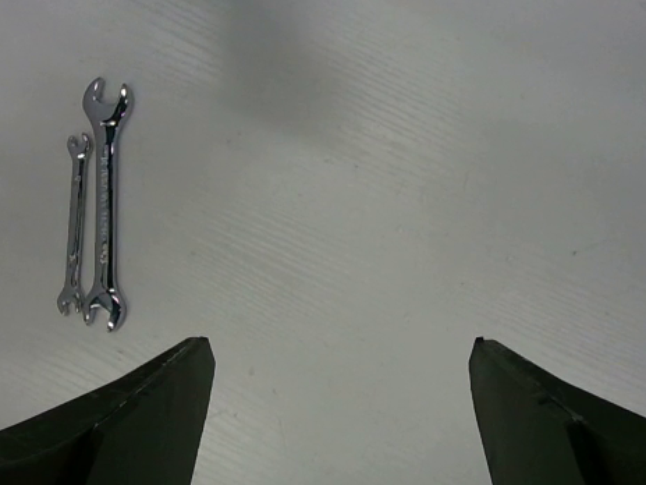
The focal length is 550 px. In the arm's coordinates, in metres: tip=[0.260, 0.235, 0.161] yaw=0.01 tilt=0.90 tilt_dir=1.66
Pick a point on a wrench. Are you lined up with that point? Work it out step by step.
Wrench: at (106, 116)
Where the gripper would land, going straight down: (369, 323)
Gap right in the picture: about -0.156 m
Gap up in the picture: about 0.123 m
Picture right, in the arm's axes = (cos(yaw), sin(yaw)) = (cos(0.01), sin(0.01)) = (1.000, 0.010)
Picture up, in the arm's axes = (-sin(yaw), cos(yaw)) = (-0.010, 1.000)
Move = gap right * picture right + gap up * picture up = -0.156 * (1.000, 0.010) + 0.123 * (-0.010, 1.000) = (-0.157, 0.121) m
Goal = tip + move = (0.260, 0.235) + (-0.157, 0.121) = (0.103, 0.356) m
Length of the move = sqrt((-0.157)^2 + 0.121^2) = 0.198 m
Lined up (within 0.02 m)? 0.198 >= 0.02, so no
